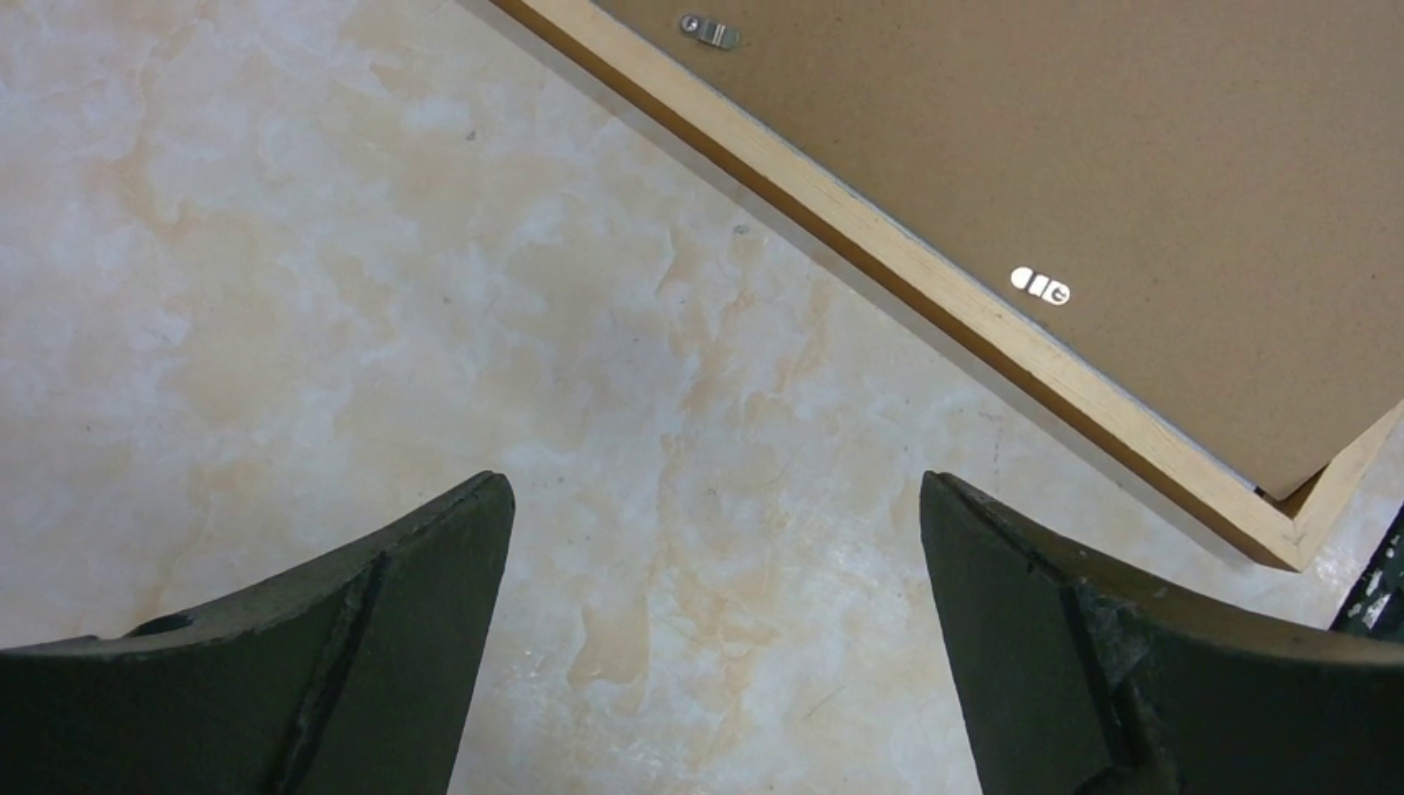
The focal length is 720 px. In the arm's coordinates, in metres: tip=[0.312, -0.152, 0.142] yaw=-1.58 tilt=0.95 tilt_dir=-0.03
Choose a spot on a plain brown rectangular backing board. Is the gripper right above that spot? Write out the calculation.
Plain brown rectangular backing board: at (1133, 148)
Spot straight below the gripper: (703, 473)
Offset right in the picture ~ 0.164 m
Offset up in the picture ~ 0.125 m
Picture right, in the arm's axes = (cos(yaw), sin(yaw)) = (cos(-1.58), sin(-1.58)) = (-0.009, -1.000)
Picture up, in the arm's axes = (-sin(yaw), cos(yaw)) = (1.000, -0.009)
Move = offset right * picture right + offset up * picture up = 0.164 * (-0.009, -1.000) + 0.125 * (1.000, -0.009) = (0.124, -0.165) m
New position = tip + move = (0.312, -0.152) + (0.124, -0.165) = (0.436, -0.317) m
Distance to move = sqrt(0.124**2 + (-0.165)**2) = 0.206 m
Lined up (within 0.02 m)? 0.206 >= 0.02, so no
